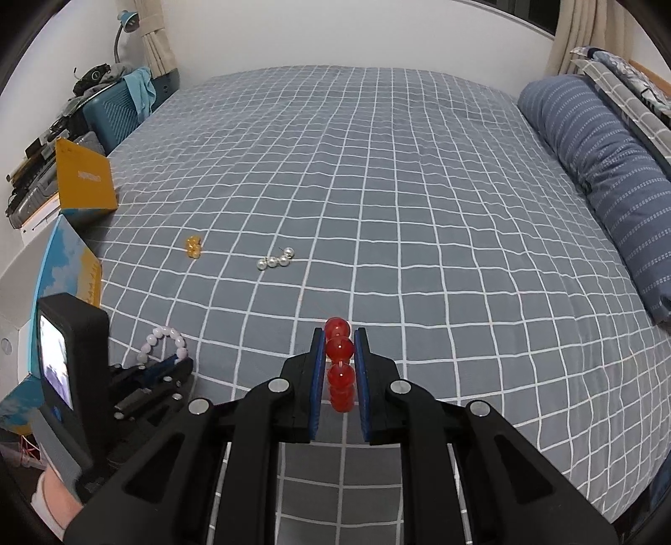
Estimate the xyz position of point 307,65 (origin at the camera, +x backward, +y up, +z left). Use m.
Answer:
(-0.773, 0.823, 0.137)

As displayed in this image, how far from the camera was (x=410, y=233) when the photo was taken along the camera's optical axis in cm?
31.6

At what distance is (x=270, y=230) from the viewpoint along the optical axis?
1.037 ft

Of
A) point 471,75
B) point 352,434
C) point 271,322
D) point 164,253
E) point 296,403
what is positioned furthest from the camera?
point 471,75

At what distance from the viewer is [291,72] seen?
2.429 feet

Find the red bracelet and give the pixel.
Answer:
(340, 369)

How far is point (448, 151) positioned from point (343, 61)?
67.8 cm

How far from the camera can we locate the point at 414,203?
358 millimetres

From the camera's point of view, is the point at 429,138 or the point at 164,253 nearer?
the point at 164,253

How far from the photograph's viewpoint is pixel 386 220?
0.332 meters

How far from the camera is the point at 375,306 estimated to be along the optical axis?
0.824 ft

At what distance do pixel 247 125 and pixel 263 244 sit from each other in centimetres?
45.1

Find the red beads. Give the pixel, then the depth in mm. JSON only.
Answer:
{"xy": [340, 348], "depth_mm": 118}

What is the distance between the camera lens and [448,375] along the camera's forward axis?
0.677 feet

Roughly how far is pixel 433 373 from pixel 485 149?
0.554m

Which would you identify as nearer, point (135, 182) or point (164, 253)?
point (164, 253)

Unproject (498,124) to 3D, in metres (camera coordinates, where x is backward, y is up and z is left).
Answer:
(-0.601, 0.468, -0.490)

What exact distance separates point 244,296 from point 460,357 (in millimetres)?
223

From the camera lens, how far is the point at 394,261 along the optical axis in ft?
0.941
